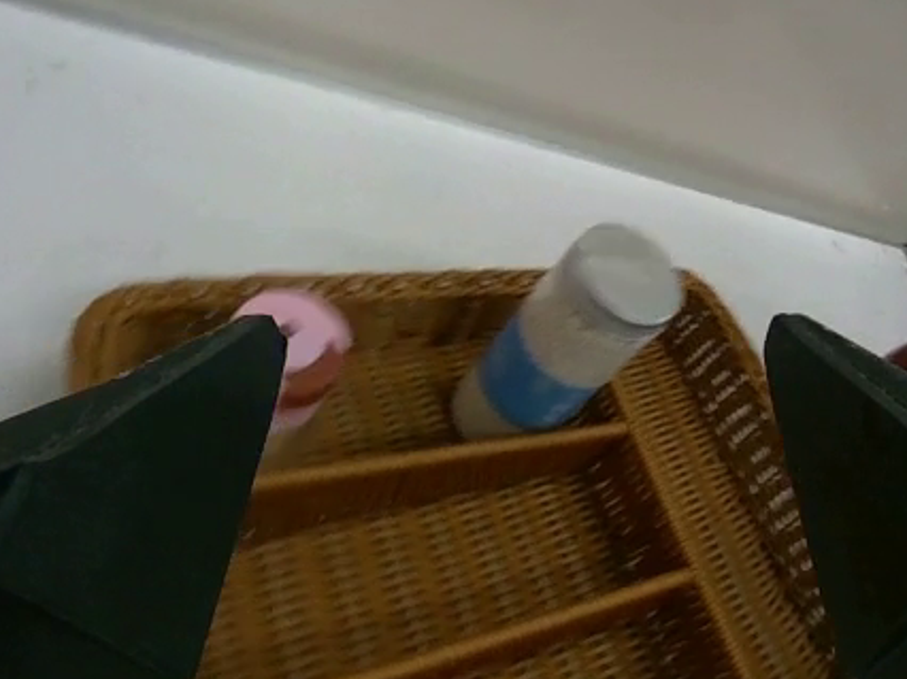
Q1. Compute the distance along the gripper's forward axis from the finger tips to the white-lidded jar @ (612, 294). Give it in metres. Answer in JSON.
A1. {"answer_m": 0.135}

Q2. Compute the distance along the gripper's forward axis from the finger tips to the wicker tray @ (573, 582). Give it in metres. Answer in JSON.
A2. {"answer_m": 0.058}

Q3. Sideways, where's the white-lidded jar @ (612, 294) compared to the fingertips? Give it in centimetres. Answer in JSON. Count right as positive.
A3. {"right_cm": 3.4}

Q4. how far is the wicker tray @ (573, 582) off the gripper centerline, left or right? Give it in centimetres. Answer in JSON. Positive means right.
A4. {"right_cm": 1.9}

